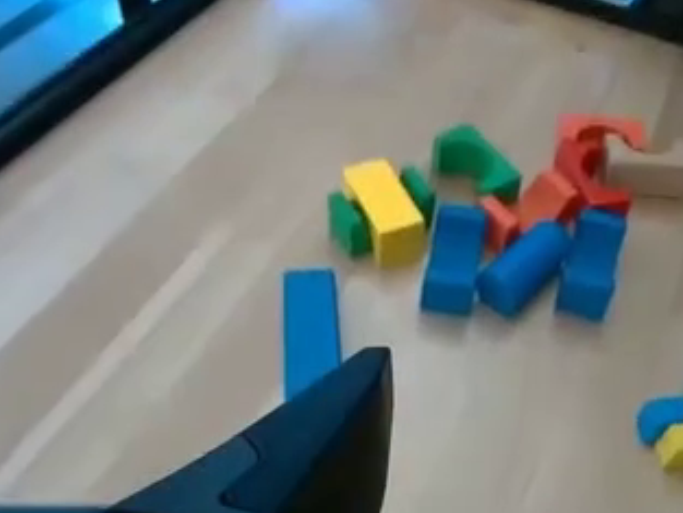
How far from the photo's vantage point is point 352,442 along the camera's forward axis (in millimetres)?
81

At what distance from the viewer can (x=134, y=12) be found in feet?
1.99

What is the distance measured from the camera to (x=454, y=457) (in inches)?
13.90

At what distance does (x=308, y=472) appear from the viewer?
6.8cm

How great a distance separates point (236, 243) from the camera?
44.9cm

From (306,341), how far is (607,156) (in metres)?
0.24

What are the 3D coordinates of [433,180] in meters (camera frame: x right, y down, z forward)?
(0.064, -0.052, 0.482)

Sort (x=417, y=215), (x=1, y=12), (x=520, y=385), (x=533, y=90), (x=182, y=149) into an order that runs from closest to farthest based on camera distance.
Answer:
(x=520, y=385) → (x=417, y=215) → (x=182, y=149) → (x=533, y=90) → (x=1, y=12)

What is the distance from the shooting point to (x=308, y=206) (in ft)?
1.54

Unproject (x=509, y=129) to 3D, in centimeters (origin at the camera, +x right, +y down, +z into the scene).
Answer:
(12.6, -9.5, 51.6)

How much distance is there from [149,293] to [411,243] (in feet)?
0.50

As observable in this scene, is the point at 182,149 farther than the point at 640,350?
Yes

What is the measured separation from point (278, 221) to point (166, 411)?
0.459ft

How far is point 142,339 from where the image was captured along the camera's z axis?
1.331 ft

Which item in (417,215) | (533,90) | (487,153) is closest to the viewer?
(417,215)

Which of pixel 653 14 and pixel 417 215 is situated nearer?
pixel 417 215

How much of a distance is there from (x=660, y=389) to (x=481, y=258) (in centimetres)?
12.8

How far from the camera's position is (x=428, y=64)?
569mm

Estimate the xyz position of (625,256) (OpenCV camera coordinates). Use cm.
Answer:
(18.3, 0.0, 43.4)

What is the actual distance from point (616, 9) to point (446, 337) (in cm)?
38.1

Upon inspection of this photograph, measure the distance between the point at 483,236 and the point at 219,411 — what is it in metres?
0.18

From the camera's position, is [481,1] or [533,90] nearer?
[533,90]

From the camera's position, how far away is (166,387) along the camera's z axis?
0.39m
